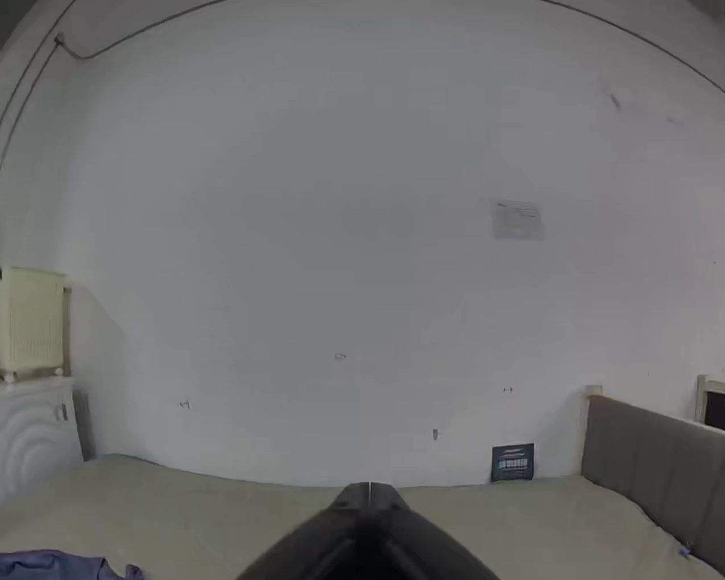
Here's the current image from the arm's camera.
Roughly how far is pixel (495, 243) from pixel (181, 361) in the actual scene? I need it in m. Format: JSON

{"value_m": 1.281}

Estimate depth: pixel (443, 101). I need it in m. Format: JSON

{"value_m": 1.221}

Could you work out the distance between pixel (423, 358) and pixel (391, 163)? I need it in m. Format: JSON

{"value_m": 0.738}

